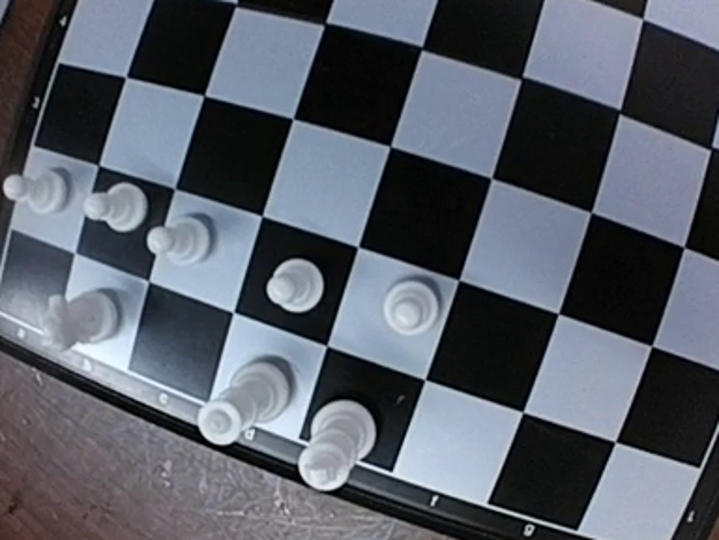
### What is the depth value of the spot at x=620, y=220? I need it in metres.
Approx. 0.178 m.

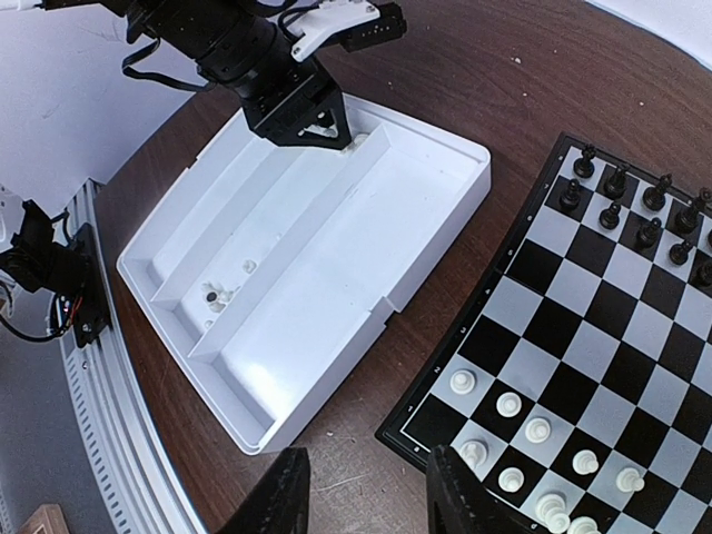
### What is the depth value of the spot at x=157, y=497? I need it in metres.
Approx. 0.279 m.

